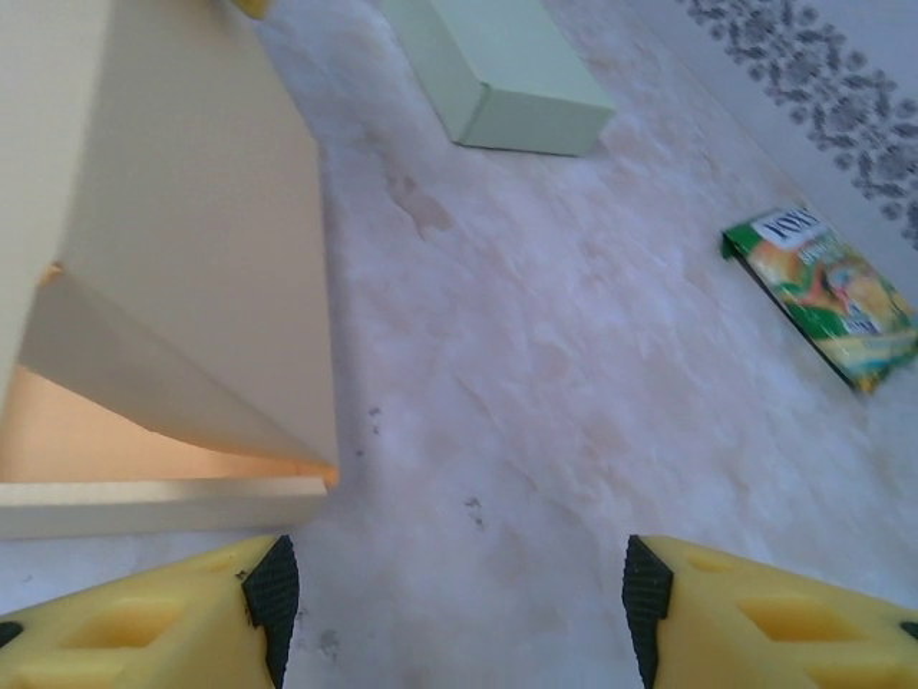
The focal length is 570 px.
<question>Where should a text box go to avoid covering the snack bag seen at [839, 302], right or left?
[a] left
[b] right</question>
<answer>a</answer>
<question>To set a sponge in the opposite half of the image from the snack bag seen at [839, 302], should the robot put it in the right or left half?
[a] right
[b] left</question>
<answer>b</answer>
